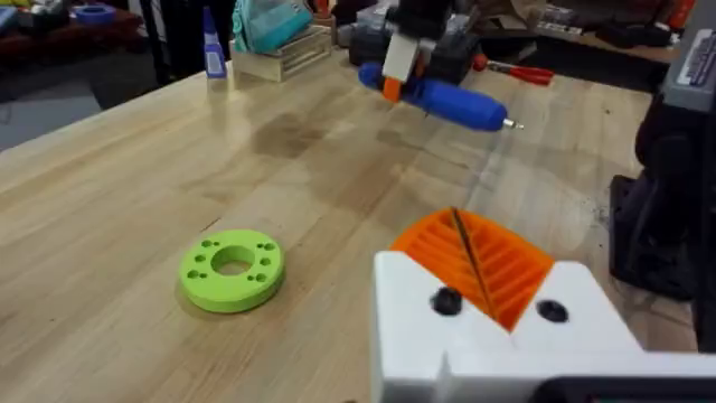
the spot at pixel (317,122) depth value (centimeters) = 63
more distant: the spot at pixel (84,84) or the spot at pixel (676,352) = spot at pixel (84,84)
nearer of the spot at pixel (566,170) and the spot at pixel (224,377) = spot at pixel (224,377)
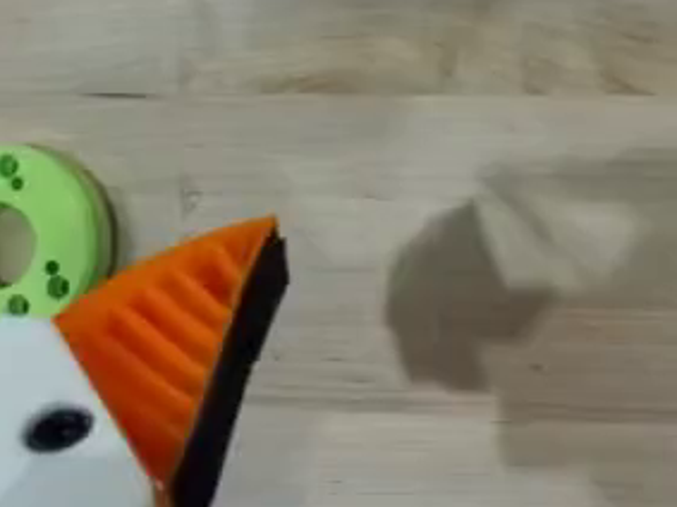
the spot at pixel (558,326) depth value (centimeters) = 36
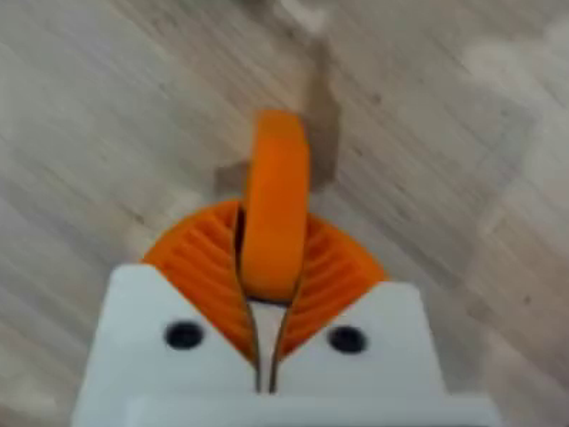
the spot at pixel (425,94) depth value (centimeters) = 23
